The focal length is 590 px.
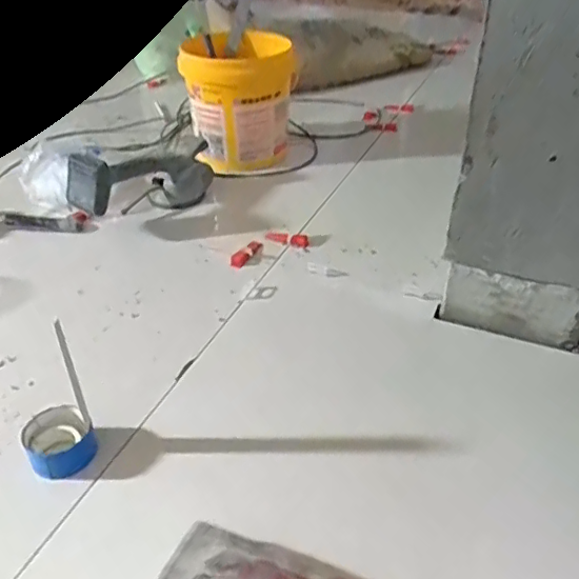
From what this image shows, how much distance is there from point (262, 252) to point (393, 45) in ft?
3.670

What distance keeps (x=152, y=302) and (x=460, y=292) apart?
1.556 feet

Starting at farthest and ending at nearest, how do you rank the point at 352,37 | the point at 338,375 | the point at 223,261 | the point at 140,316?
the point at 352,37
the point at 223,261
the point at 140,316
the point at 338,375

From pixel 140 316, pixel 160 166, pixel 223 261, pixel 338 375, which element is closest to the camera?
pixel 338 375

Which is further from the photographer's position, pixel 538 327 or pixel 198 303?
pixel 198 303

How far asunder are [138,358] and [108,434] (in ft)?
0.476

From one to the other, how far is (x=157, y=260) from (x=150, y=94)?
3.344 ft

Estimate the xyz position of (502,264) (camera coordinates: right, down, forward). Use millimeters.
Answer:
(299, -35, 828)

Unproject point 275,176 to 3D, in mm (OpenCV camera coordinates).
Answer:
(-32, -252, 1314)

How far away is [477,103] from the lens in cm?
71.5

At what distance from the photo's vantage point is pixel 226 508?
61.3 centimetres

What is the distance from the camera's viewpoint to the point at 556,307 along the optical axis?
0.815 metres

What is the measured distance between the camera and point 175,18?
72.05 inches

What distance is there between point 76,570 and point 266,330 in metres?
0.406

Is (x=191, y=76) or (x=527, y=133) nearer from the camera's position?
(x=527, y=133)

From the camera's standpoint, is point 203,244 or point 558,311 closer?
point 558,311

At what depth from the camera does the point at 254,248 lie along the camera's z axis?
104.7 centimetres

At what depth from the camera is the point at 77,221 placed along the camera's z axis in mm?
1121

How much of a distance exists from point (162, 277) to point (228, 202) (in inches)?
15.06

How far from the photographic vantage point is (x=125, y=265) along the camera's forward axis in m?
1.011

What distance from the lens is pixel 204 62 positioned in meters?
1.204

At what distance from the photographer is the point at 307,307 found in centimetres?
90.4

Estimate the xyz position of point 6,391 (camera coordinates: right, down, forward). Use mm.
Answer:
(-379, 136, 790)
